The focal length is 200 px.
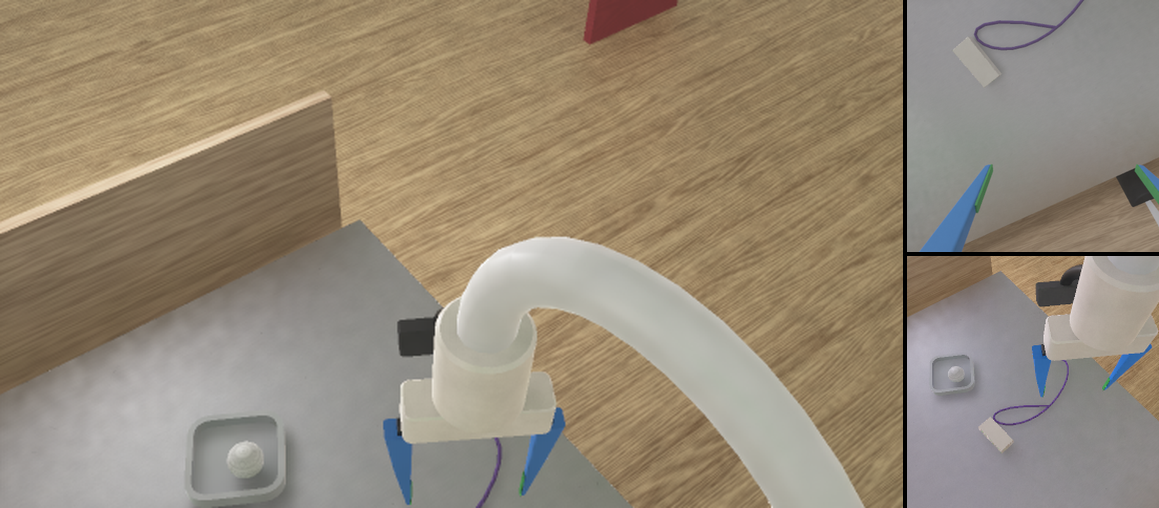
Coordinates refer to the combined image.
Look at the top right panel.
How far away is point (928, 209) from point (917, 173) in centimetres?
11.0

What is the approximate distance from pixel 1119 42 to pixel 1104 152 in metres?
0.237

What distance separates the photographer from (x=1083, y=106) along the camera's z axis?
1.343 feet

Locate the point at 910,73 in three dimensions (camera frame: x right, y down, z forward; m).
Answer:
(-0.237, -0.102, 0.402)

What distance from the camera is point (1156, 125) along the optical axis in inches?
16.44

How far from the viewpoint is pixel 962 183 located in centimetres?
50.3

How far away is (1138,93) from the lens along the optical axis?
0.392 meters

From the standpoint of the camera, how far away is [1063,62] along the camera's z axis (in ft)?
1.236

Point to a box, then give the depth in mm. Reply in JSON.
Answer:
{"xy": [976, 61], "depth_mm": 363}

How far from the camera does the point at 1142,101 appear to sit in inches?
15.68

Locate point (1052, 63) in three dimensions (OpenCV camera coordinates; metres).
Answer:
(0.038, -0.120, 0.379)

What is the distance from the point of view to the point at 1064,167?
47.0cm

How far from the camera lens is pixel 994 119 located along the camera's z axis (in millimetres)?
432
